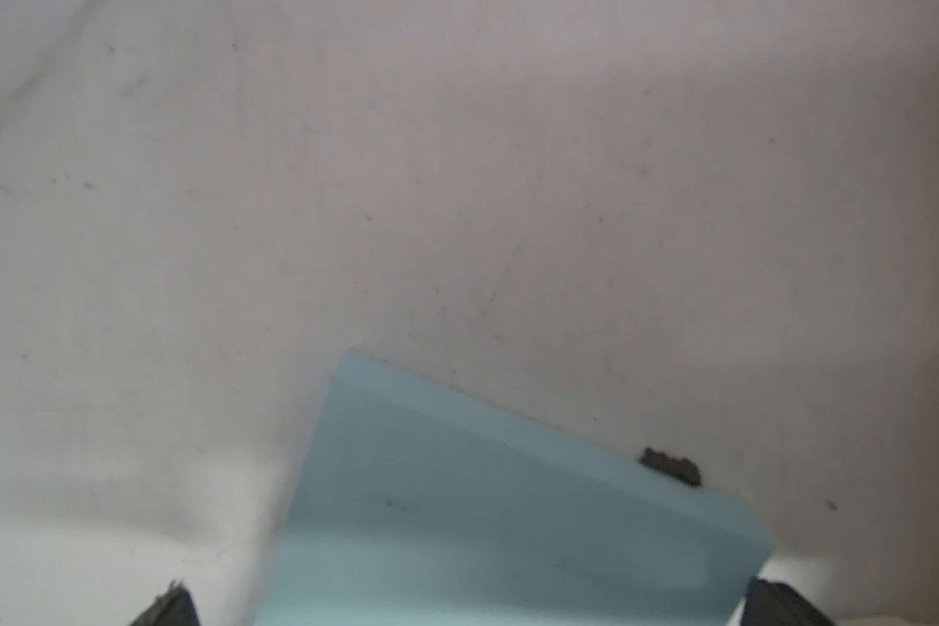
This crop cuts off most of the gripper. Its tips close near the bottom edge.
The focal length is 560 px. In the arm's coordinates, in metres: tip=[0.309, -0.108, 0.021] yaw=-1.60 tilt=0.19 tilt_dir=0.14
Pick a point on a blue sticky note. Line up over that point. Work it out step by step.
Blue sticky note: pixel (507, 585)
Where the gripper would land: (459, 607)
Error right in the image ≈ 0.009 m
Error up in the image ≈ 0.004 m
Image right, in the arm's axes = (cos(yaw), sin(yaw)) = (cos(-1.60), sin(-1.60)) = (-0.029, -1.000)
Image up, in the arm's axes = (-sin(yaw), cos(yaw)) = (1.000, -0.029)
Move = error right * image right + error up * image up = 0.009 * (-0.029, -1.000) + 0.004 * (1.000, -0.029) = (0.004, -0.009) m
New position = tip + move = (0.309, -0.108) + (0.004, -0.009) = (0.313, -0.117) m
Length of the move = sqrt(0.004^2 + (-0.009)^2) = 0.010 m
Lined up before moving (within 0.02 m)? 0.010 < 0.02, so yes
